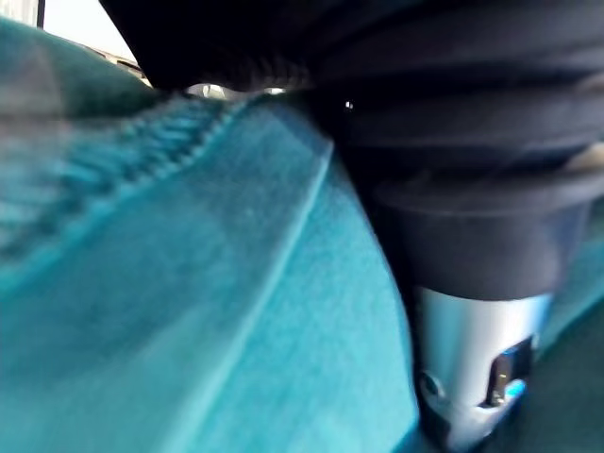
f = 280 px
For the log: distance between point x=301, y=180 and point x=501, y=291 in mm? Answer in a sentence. They're about 51 mm apart.
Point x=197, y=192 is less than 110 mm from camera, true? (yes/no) yes
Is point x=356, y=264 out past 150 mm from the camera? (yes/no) no
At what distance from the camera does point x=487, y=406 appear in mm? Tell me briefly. Looks like 76 mm.
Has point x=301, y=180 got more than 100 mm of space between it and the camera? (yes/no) no
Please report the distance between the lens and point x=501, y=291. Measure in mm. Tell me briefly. 63 mm, roughly.
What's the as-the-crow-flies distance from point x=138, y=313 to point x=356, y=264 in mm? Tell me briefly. Best guess: 45 mm.
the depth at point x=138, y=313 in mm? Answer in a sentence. I'd say 49 mm.
